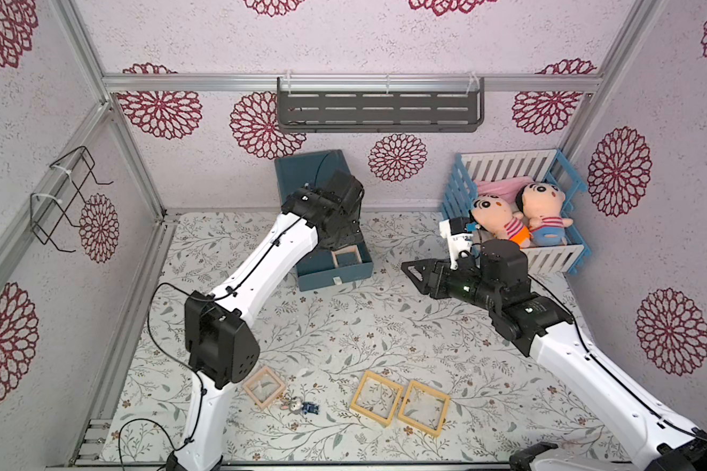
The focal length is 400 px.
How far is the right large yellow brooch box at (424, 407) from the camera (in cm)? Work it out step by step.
True span ≈ 8.7 cm
Edges: (416, 426), (432, 388)
Apparent span = √((432 − 416)² + (426 − 388)²) = 41 px
Distance = focal length × true span ÷ apparent span = 400 × 8.7 ÷ 41 = 84.9 cm
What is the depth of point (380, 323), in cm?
99.6
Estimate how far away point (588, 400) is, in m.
0.494
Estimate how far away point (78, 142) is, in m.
0.864
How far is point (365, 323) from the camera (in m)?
0.996
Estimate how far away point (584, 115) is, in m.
1.008
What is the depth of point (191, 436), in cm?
61.6
